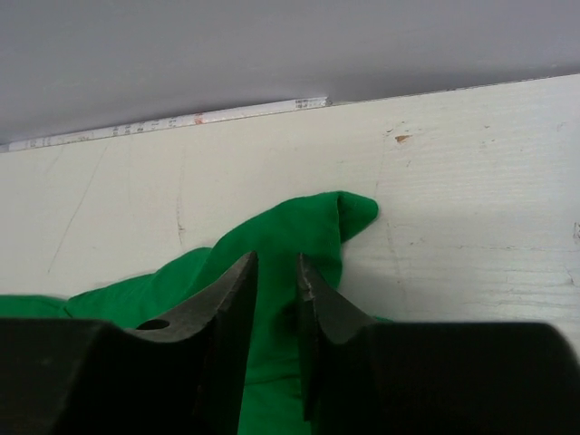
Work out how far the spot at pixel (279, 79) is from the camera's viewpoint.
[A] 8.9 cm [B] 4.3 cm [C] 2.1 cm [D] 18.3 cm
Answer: [D] 18.3 cm
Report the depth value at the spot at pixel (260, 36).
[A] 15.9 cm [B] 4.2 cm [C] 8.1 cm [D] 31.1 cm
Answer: [A] 15.9 cm
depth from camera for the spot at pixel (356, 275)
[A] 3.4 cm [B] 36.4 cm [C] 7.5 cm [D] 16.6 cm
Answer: [D] 16.6 cm
